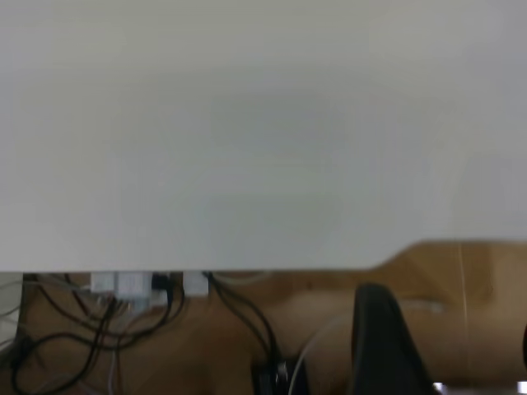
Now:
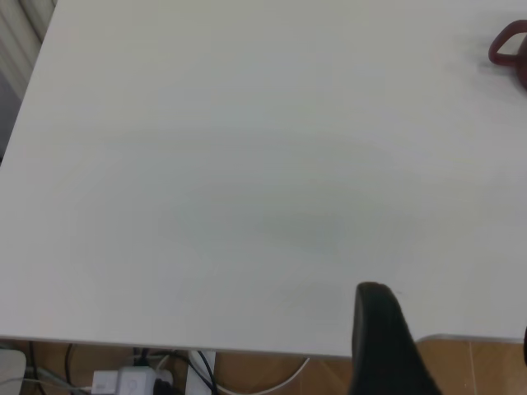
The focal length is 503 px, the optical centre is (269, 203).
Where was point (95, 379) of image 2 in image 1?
[93, 279]
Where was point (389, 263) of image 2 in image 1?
[376, 169]
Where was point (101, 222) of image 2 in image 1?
[64, 144]
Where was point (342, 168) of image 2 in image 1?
[323, 65]
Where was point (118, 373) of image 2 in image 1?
[115, 271]
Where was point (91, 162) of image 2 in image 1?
[43, 75]
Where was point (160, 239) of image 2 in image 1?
[130, 160]
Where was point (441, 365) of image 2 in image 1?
hidden
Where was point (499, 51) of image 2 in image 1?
out of view
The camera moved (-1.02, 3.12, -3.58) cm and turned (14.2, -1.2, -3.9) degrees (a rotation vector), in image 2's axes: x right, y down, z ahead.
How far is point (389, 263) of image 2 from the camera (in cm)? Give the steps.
Same point in image 1: (376, 169)
Lens distortion: small
With the camera's turn undone = (376, 169) rotated by (-14.2, 1.2, 3.9) degrees = (387, 303)
Parallax in y = 303 - 263 = 40 px
Pixels from centre = 303 - 203 = 100 px
Depth = (focal length * move down - pixels from centre * move ahead) / parallax = (503 * 3.12 - 100 * (-3.58)) / 40 = (1569.36 - (-358)) / 40 = 1927.36 / 40 = 48.2 cm
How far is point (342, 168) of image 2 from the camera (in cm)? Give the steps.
Same point in image 1: (323, 65)
Lens distortion: small
With the camera's turn undone = (323, 65) rotated by (-14.2, 1.2, 3.9) degrees = (336, 197)
Parallax in y = 197 - 168 = 29 px
Pixels from centre = 197 - 203 = -6 px
Depth = (focal length * move down - pixels from centre * move ahead) / parallax = (503 * 3.12 - (-6) * (-3.58)) / 29 = (1569.36 - 21.48) / 29 = 1547.88 / 29 = 53.4 cm
